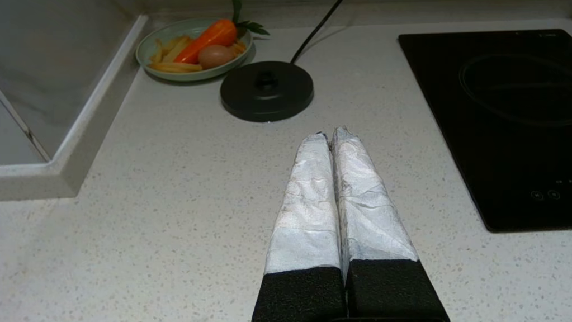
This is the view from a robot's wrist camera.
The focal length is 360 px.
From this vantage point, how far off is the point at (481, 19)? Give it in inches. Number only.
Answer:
27.0
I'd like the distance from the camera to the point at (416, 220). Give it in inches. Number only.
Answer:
14.9
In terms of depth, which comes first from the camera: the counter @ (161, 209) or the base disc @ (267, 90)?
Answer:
counter
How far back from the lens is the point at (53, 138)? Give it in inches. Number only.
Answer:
16.6
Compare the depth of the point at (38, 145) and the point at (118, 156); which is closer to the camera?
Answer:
point at (38, 145)
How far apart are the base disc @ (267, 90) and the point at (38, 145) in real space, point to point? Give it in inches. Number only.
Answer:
11.3
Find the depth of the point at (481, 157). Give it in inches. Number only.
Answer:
16.9
